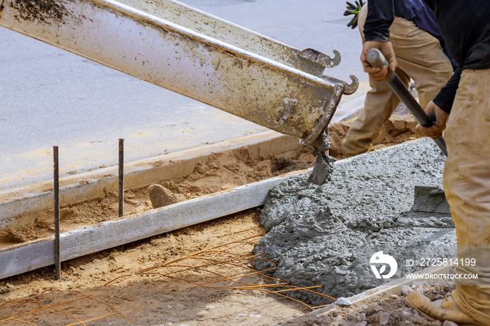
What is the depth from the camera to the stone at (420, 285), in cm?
599.2
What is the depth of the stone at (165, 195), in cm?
850.0
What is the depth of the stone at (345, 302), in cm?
556.4
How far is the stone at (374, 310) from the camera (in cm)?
546.1
